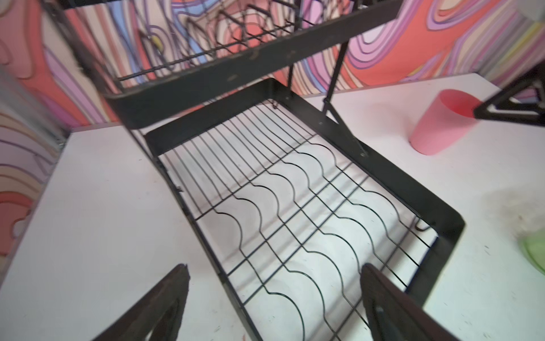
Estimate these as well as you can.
The side offset from the fingertips to the dish rack near (413,192) works out to 21.3 cm right.
Measured along the approach axis, the fingertips are short of the dish rack near (413,192) by 17.7 cm.
